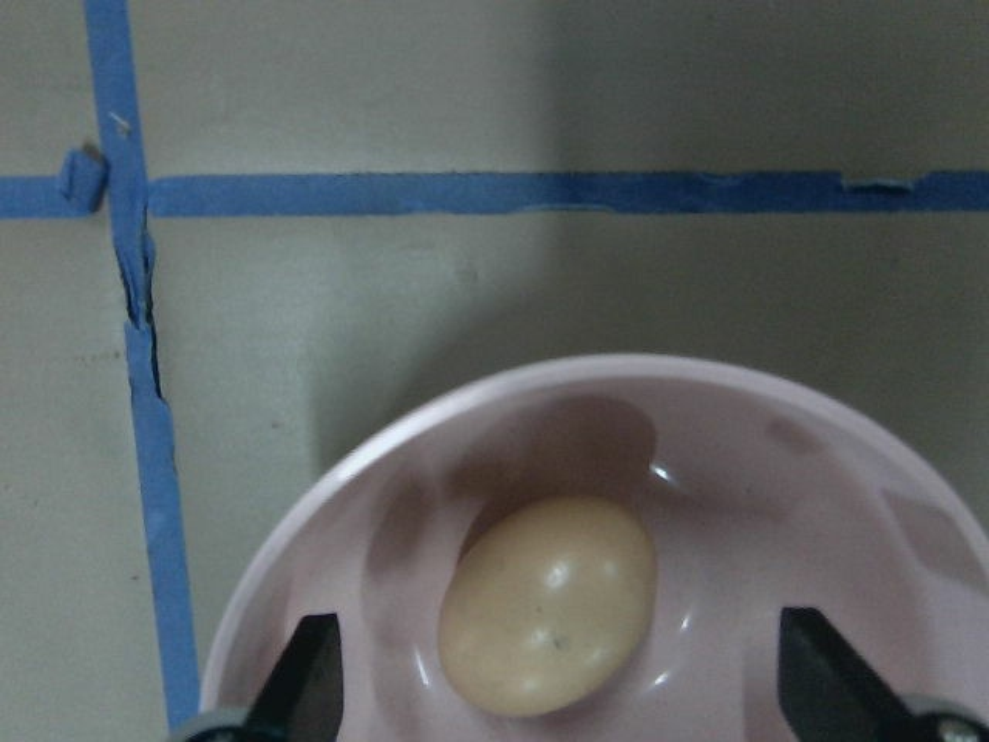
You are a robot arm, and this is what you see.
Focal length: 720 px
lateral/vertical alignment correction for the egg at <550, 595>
Left by 0.1 centimetres and up by 0.7 centimetres.
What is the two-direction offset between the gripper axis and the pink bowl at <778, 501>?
Right by 5.6 centimetres and up by 2.4 centimetres.
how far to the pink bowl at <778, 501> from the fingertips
6.4 centimetres.
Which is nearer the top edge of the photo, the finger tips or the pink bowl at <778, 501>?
The pink bowl at <778, 501>.
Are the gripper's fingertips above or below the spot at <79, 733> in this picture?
Above.
